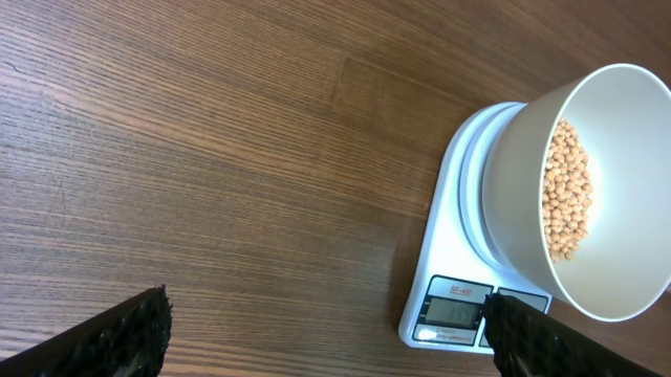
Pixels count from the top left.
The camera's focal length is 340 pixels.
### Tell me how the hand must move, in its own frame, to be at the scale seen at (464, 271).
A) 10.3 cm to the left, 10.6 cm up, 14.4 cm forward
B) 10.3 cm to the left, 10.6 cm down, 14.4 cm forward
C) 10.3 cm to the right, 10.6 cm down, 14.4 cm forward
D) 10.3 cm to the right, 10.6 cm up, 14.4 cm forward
C) 10.3 cm to the right, 10.6 cm down, 14.4 cm forward

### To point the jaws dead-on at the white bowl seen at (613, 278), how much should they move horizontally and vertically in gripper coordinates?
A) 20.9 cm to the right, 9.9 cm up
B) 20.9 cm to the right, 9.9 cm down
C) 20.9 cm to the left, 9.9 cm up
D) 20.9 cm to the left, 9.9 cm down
B) 20.9 cm to the right, 9.9 cm down

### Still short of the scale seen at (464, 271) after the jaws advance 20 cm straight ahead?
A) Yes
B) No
B) No

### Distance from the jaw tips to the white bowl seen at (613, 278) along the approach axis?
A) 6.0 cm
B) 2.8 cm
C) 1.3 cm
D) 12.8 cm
D) 12.8 cm

